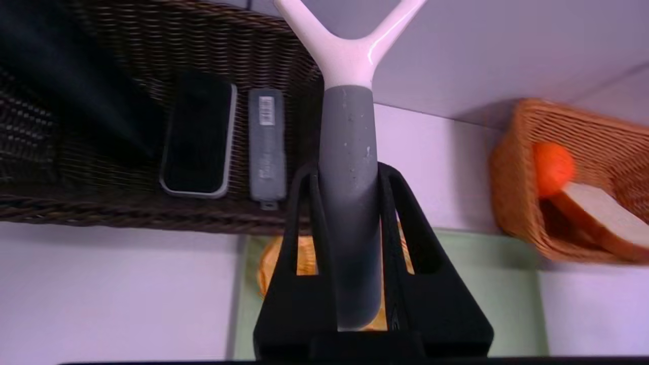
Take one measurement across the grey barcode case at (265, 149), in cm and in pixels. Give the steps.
Actual span: about 3.8 cm
Edge pixels: (249, 149), (284, 149)
Span in the image = 284 - 249 = 35 px
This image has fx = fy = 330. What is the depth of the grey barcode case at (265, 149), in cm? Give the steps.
Distance = focal length * actual span / span in the image = 330 * 3.8 / 35 = 35.8 cm
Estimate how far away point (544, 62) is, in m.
0.34
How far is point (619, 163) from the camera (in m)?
0.49
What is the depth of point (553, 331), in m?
0.41
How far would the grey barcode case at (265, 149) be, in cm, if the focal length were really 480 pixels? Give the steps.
Distance = focal length * actual span / span in the image = 480 * 3.8 / 35 = 52.1 cm
